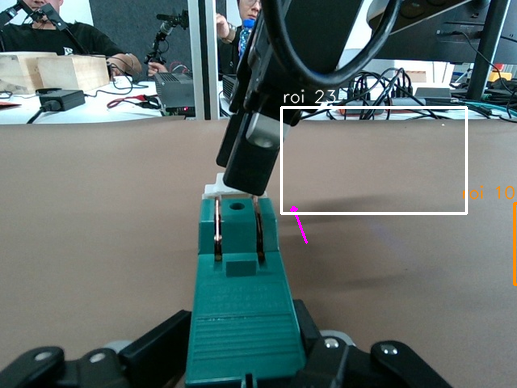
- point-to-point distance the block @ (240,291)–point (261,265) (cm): 1.8
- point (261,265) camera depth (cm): 14.6
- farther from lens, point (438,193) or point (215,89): point (215,89)
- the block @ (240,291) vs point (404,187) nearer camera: block @ (240,291)
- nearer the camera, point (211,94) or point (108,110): point (211,94)
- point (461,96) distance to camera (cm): 82.4
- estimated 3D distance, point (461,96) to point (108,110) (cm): 86.8
